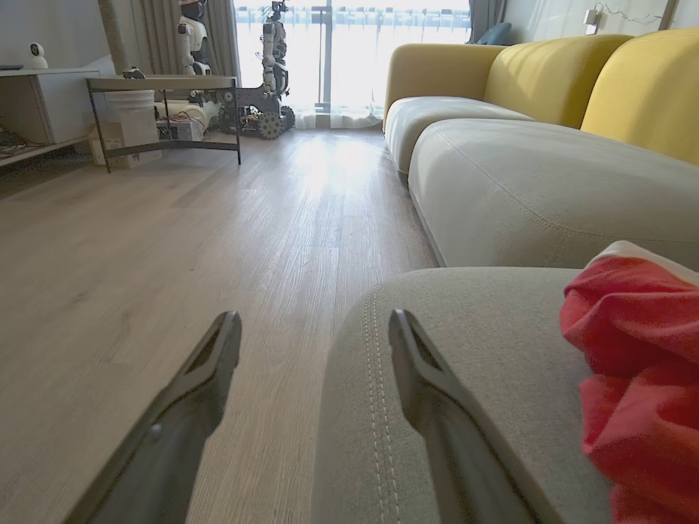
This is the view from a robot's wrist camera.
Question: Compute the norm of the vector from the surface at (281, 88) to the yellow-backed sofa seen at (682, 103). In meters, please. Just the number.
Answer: 2.63

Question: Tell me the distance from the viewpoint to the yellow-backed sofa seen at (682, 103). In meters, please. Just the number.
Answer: 0.98

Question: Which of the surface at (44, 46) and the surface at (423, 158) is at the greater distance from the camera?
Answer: surface at (44, 46)

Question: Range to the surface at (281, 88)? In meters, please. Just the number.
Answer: 2.99

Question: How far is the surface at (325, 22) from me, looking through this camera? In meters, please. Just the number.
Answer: 3.28

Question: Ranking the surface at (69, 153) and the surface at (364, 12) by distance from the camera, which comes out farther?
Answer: surface at (364, 12)

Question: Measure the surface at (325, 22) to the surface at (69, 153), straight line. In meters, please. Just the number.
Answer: 2.38

